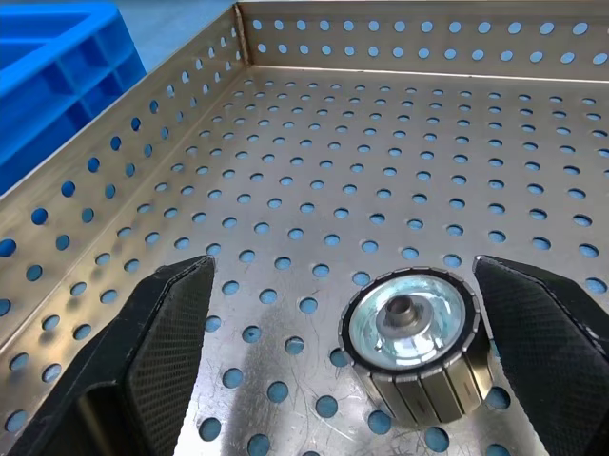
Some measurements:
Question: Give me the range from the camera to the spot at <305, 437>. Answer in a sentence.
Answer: From where the picture was taken, the spot at <305, 437> is about 109 mm away.

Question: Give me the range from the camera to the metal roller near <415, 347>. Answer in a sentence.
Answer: From where the picture was taken, the metal roller near <415, 347> is about 92 mm away.

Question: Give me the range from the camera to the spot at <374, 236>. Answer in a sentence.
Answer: From where the picture was taken, the spot at <374, 236> is about 158 mm away.

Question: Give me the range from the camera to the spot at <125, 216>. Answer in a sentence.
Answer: From where the picture was taken, the spot at <125, 216> is about 180 mm away.

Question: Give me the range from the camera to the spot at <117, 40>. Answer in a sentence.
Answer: From where the picture was taken, the spot at <117, 40> is about 189 mm away.

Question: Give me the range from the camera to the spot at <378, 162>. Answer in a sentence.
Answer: From where the picture was taken, the spot at <378, 162> is about 190 mm away.

